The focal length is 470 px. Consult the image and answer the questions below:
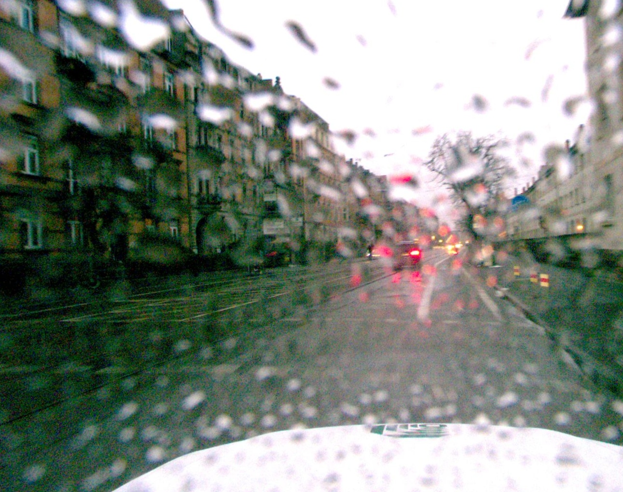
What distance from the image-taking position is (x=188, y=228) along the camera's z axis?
1518 inches

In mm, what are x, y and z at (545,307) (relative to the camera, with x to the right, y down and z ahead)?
(5645, 1462, 10390)

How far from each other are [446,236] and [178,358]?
28.0 meters

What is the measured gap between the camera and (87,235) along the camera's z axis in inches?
1158

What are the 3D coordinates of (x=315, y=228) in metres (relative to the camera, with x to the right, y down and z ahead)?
(1.18, -2.39, 66.18)

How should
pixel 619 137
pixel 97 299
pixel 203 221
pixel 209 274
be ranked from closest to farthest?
pixel 619 137, pixel 97 299, pixel 209 274, pixel 203 221

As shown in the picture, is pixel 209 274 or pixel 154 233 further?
pixel 154 233

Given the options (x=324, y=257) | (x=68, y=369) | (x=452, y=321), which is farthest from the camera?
(x=324, y=257)

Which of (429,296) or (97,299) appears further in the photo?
(97,299)

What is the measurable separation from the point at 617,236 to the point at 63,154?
2336 cm

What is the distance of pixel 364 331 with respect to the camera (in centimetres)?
837

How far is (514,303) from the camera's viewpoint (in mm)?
13212

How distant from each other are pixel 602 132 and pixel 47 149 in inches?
982

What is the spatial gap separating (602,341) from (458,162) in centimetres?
3001

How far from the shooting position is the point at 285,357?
6.90 m

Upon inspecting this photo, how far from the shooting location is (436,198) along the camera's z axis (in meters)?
32.6

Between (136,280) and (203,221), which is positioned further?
(203,221)

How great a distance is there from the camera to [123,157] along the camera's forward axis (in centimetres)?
2439

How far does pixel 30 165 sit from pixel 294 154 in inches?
1422

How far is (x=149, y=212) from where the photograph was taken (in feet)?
110

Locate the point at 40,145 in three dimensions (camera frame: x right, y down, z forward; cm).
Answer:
(-1330, -504, 2697)

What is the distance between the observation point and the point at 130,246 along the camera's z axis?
3255 centimetres

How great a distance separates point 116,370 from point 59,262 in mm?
18700
